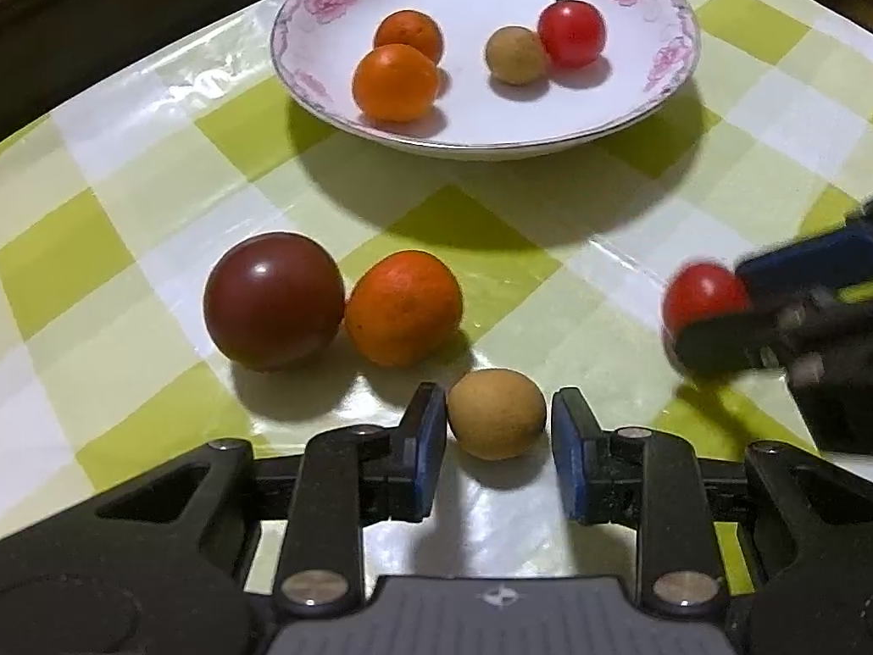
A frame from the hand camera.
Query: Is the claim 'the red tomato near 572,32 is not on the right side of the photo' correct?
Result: no
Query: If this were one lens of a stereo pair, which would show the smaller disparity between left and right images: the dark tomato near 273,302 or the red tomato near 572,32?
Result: the red tomato
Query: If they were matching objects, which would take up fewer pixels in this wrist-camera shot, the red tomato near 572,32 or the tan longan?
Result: the red tomato
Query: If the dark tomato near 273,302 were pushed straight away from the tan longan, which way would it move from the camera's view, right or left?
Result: left
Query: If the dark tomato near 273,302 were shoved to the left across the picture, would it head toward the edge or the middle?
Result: the edge
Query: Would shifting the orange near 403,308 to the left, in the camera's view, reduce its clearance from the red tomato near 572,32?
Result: no
